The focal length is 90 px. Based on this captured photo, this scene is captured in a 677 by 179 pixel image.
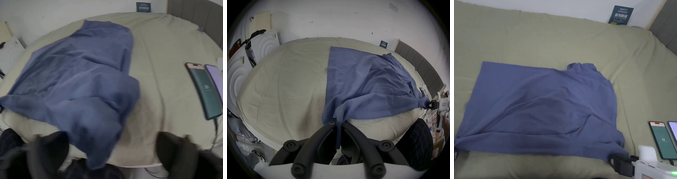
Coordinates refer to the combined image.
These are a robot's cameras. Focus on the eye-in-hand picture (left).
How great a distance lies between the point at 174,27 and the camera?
1.009ft

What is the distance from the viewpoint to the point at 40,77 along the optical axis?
0.244m

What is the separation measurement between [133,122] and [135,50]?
193 millimetres

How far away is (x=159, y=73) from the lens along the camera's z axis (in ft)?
0.578

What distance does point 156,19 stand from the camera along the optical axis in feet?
1.313

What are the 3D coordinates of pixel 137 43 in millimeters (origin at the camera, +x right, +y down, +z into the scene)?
(83, -145, 247)

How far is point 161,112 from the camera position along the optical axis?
133mm

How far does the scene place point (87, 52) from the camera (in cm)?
24.2

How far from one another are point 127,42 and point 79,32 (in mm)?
256

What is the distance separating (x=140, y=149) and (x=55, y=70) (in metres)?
0.302

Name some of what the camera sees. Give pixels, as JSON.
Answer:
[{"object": "shirt", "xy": [77, 78]}]

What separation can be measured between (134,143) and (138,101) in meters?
0.071

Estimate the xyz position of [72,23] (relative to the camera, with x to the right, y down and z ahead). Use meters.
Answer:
(-0.427, -0.729, 0.734)

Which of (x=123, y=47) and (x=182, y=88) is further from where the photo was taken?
(x=123, y=47)

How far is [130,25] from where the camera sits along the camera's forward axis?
34.8 centimetres

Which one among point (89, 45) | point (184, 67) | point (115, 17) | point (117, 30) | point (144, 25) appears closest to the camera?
point (184, 67)

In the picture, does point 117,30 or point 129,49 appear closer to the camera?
point 129,49

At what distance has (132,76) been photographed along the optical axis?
0.182 meters
